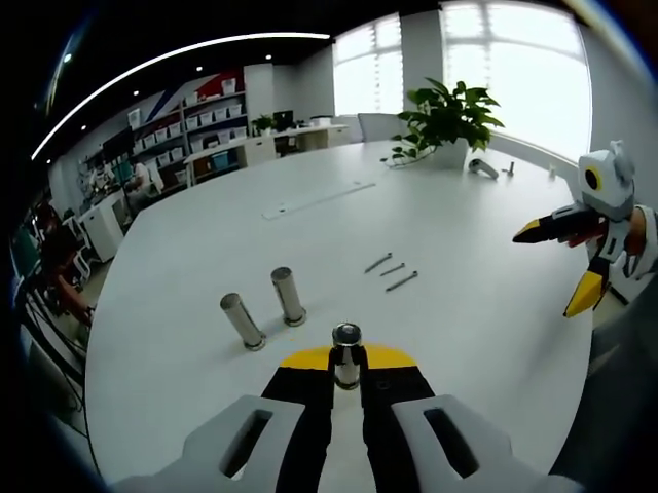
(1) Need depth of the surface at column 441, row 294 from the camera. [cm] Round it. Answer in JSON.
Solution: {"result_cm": 24}
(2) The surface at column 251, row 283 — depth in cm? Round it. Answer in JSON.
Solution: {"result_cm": 27}
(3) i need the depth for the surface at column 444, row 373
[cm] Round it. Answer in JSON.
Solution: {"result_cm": 16}
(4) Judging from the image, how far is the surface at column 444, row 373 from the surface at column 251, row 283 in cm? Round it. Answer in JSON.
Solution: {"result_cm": 25}
